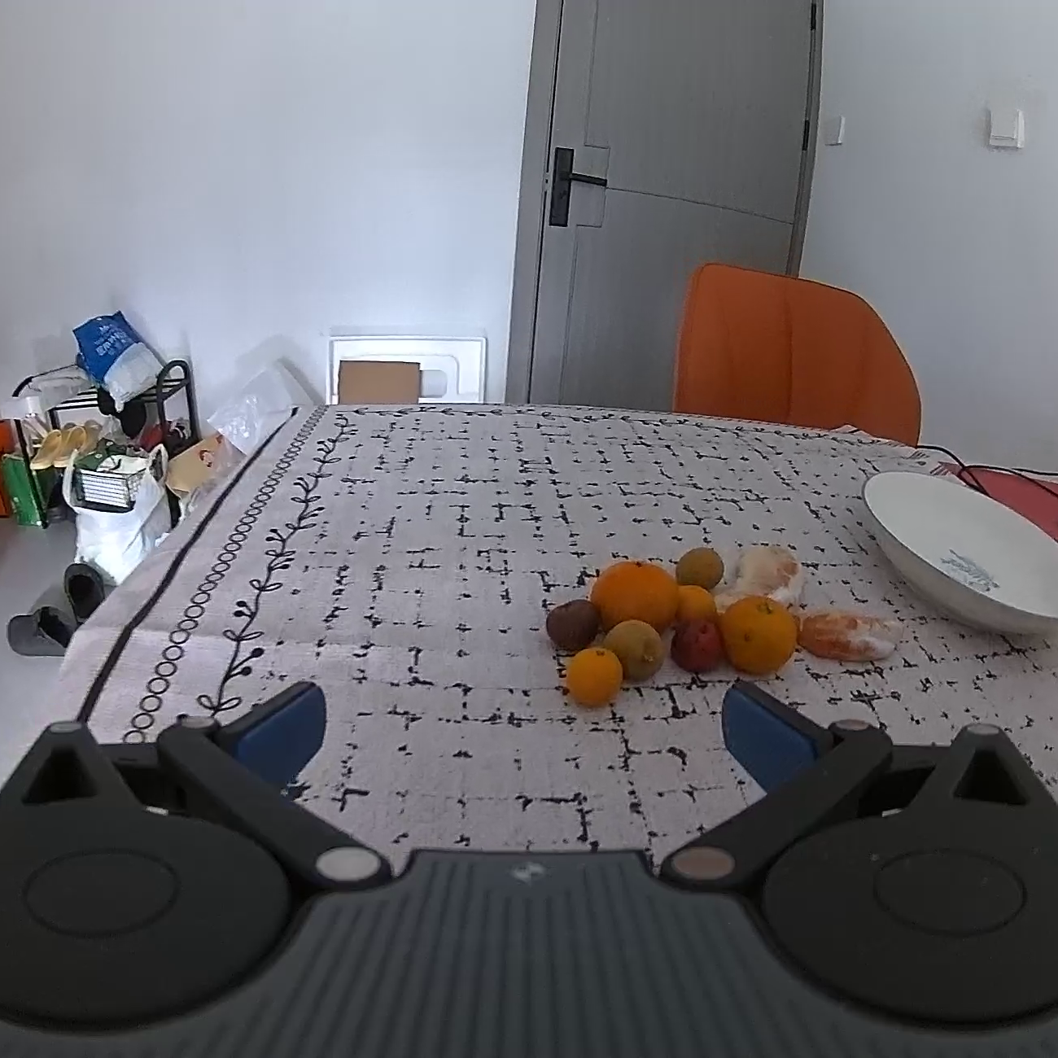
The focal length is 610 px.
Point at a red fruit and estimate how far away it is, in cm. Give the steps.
Position in the image: (697, 644)
Edges: (697, 619), (697, 672)
Size in pixels = 672 − 619 = 53 px
True size ≈ 2.5 cm
Depth = focal length × true size ÷ size in pixels = 610 × 2.5 ÷ 53 = 28.8 cm
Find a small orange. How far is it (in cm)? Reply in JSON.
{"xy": [761, 633], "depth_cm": 26.7}
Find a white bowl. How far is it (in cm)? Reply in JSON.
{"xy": [964, 548], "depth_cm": 39.8}
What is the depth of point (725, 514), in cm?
40.8
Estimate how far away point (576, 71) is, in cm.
130.4
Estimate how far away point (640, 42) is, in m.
1.26
